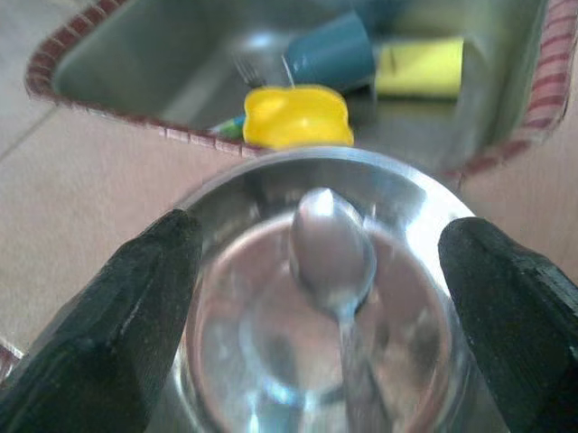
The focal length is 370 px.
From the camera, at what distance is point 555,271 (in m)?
0.069

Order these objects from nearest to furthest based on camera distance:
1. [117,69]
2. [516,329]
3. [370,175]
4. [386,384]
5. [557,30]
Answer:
[516,329] < [386,384] < [370,175] < [557,30] < [117,69]

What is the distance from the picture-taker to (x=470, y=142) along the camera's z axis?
357 millimetres

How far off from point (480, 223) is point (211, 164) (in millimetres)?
158

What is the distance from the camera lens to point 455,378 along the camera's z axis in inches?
5.12

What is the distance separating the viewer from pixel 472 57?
15.73 inches

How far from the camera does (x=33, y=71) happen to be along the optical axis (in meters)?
0.320

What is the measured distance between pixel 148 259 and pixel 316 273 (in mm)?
97

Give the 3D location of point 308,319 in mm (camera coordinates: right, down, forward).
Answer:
(9, 46, 154)

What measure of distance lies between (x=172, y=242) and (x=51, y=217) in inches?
7.05

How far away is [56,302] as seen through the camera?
18.5 cm

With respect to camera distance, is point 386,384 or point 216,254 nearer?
point 386,384

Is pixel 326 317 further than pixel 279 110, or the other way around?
pixel 279 110

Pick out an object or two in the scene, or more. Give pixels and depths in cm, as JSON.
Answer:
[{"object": "spoon", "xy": [330, 253], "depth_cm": 16.0}]

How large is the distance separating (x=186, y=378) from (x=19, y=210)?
16.2 cm

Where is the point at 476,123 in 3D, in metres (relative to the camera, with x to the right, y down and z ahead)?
(0.190, -0.088, 0.363)

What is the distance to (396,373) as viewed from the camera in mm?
136

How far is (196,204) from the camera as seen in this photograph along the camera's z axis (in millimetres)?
155
